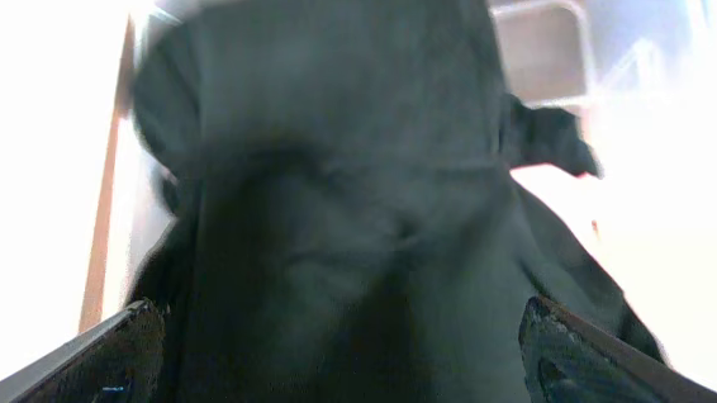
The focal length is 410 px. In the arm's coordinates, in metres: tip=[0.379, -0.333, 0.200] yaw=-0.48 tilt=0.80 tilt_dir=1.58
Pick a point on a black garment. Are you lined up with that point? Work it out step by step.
Black garment: pixel (341, 137)
Where the gripper would land, going straight down: (432, 296)
Error right in the picture ≈ -0.046 m
Error up in the picture ≈ 0.084 m
Picture right, in the arm's axes = (cos(yaw), sin(yaw)) = (cos(-0.48), sin(-0.48)) = (0.887, -0.462)
Picture up, in the arm's axes = (-sin(yaw), cos(yaw)) = (0.462, 0.887)
Move = error right * picture right + error up * picture up = -0.046 * (0.887, -0.462) + 0.084 * (0.462, 0.887) = (-0.002, 0.096) m
New position = tip + move = (0.379, -0.333) + (-0.002, 0.096) = (0.377, -0.237) m
Length of the move = sqrt((-0.002)^2 + 0.096^2) = 0.096 m
Lined up (within 0.02 m)? 0.096 >= 0.02, so no
